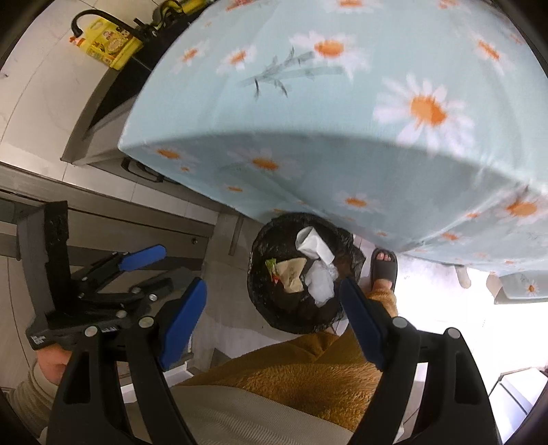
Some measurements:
What's the camera's distance to the surface at (94, 181)? -> Looks like 50.5 centimetres.
How far does the camera sit from the surface at (243, 290)? -> 105.0 centimetres or so.
Camera-wise, the surface at (163, 267) or the surface at (223, 280), which is closer? -> It looks like the surface at (163, 267) is nearer.
How far is it from the surface at (356, 303) over to the surface at (223, 280)? -> approx 108.7 centimetres
What is the distance between the camera and the surface at (412, 230)? -> About 21.9 centimetres from the camera.
Give the depth of the surface at (356, 303) relative to the camera. -> Maybe 9.2 centimetres.
From where this photo was taken, how far away is the surface at (211, 186)? -> The camera is 30.9 centimetres from the surface at (211, 186).
Straight-line distance, the surface at (94, 181) to the surface at (412, 230)? -> My estimate is 83.6 centimetres.
